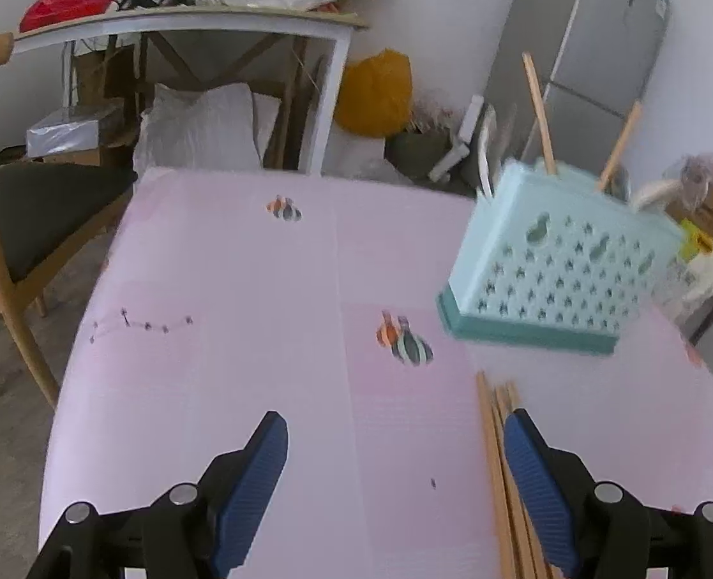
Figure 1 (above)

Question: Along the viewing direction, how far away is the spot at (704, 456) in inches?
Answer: approx. 9.1 inches

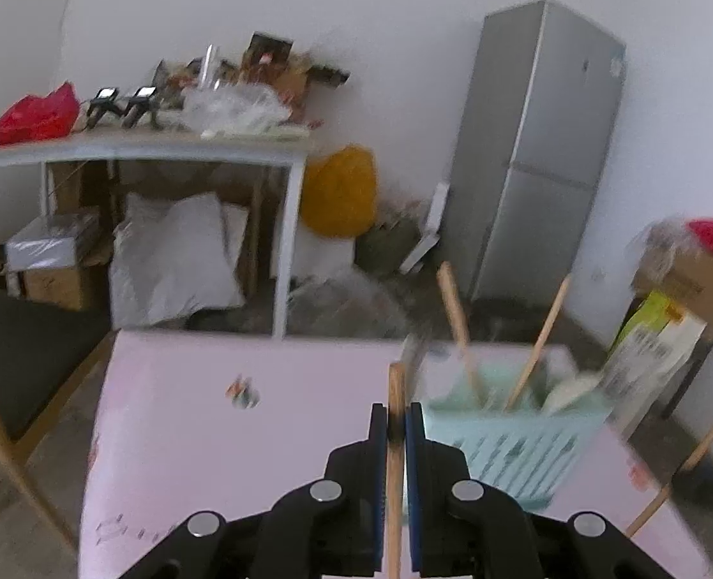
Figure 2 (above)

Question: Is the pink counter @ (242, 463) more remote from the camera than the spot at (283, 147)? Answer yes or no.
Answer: no

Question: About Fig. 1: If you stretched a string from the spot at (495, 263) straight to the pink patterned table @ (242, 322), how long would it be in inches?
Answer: approx. 7.4 inches

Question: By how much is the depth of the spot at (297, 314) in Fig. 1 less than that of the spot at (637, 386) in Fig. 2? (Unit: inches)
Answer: 30.2 inches

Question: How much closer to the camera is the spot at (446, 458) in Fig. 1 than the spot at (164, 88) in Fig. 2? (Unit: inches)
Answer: 35.7 inches

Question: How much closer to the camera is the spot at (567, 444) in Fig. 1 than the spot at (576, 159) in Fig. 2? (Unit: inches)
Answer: 59.2 inches

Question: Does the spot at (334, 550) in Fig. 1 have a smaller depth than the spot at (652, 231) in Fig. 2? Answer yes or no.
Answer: yes

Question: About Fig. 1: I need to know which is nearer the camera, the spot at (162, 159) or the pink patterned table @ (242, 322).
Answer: the pink patterned table @ (242, 322)

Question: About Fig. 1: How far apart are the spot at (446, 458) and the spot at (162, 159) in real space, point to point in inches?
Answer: approx. 54.8 inches

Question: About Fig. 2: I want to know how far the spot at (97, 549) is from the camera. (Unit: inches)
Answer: approx. 9.1 inches

